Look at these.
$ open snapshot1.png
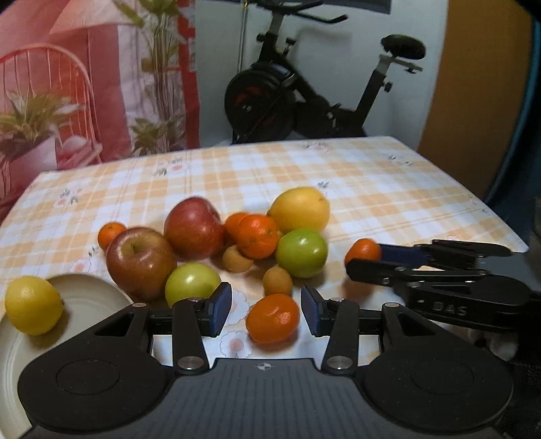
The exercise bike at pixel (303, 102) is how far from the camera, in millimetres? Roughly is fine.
Approx. 1168 millimeters.
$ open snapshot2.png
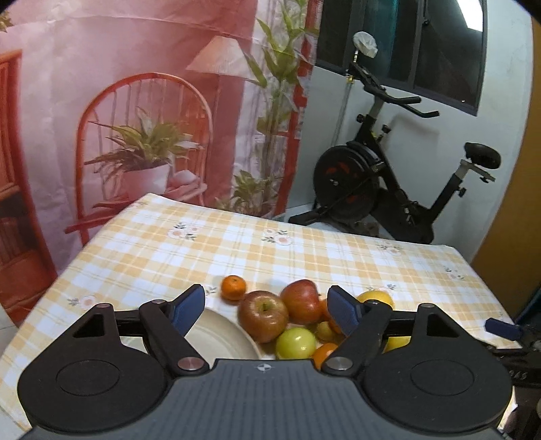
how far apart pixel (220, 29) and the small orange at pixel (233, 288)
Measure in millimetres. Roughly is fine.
Approx. 667 millimeters.
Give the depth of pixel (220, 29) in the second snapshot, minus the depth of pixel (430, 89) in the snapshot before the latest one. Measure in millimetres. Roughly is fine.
-436 millimeters.
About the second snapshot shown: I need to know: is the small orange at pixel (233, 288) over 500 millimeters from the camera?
Nope.
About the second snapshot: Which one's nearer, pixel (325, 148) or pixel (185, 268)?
Pixel (185, 268).
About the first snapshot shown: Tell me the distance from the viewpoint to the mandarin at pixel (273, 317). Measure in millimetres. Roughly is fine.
Approx. 155 millimeters.
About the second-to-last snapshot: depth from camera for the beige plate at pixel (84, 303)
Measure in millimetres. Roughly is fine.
Approx. 188 millimeters.
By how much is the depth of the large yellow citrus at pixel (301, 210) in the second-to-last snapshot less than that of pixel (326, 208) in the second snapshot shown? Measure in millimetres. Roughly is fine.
1344 millimeters.
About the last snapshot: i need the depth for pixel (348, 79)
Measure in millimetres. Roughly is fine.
Approx. 1474 millimeters.
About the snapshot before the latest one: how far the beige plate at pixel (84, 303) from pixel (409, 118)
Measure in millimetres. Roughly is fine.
Approx. 1508 millimeters.
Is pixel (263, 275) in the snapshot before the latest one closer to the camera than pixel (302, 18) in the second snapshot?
Yep.
